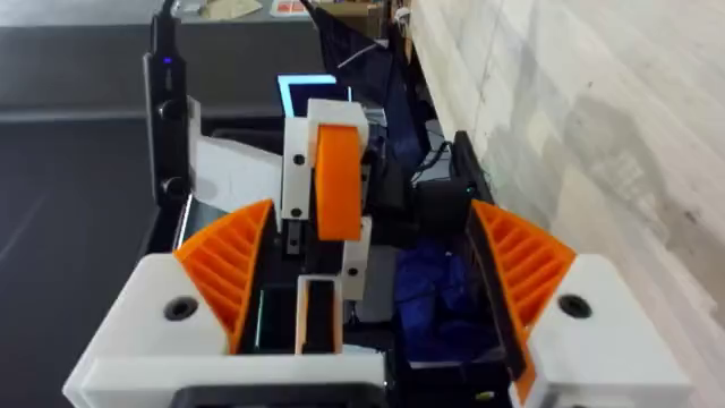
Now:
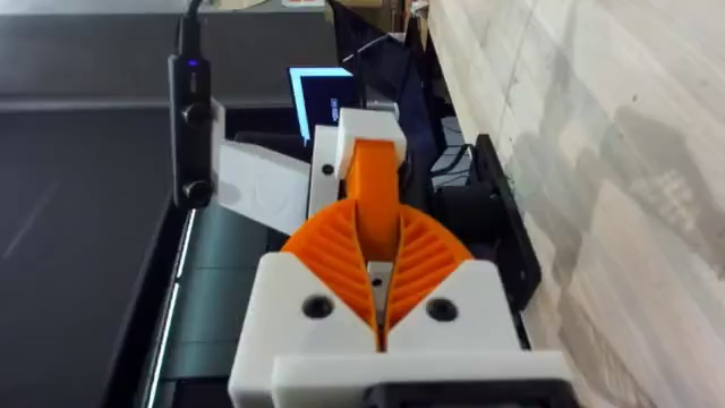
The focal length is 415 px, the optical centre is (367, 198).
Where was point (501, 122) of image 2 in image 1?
[476, 118]
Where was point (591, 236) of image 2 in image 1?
[558, 221]
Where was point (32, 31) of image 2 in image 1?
[18, 43]
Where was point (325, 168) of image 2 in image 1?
[297, 158]
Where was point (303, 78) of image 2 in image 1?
[291, 86]
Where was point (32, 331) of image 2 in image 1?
[19, 346]
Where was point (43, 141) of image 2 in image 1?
[30, 153]
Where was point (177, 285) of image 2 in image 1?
hidden
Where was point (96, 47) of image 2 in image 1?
[84, 58]
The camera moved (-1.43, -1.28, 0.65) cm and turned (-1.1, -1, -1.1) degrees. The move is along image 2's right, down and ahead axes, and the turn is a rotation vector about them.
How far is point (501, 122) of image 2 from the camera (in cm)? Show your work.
Match in image 1: (476, 118)
Lens distortion: small
With the camera's turn undone = (476, 118) rotated by (1.1, 1, 1.1) degrees = (486, 111)
Disparity in x = 486 - 501 = -15 px
Pixels from centre = 486 - 367 = 119 px
Depth = (focal length · move right - pixels from centre · move ahead) / disparity = (415 · (-1.43) - 119 · 0.65) / (-15) = (-593.45 - 77.35) / (-15) = -670.8 / (-15) = 44.7 cm
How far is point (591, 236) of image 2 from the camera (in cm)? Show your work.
Match in image 1: (558, 221)
Lens distortion: small
With the camera's turn undone = (558, 221) rotated by (1.1, 1, 1.1) degrees = (566, 217)
Disparity in x = 566 - 591 = -25 px
Pixels from centre = 566 - 367 = 199 px
Depth = (focal length · move right - pixels from centre · move ahead) / disparity = (415 · (-1.43) - 199 · 0.65) / (-25) = (-593.45 - 129.35) / (-25) = -722.8 / (-25) = 28.9 cm
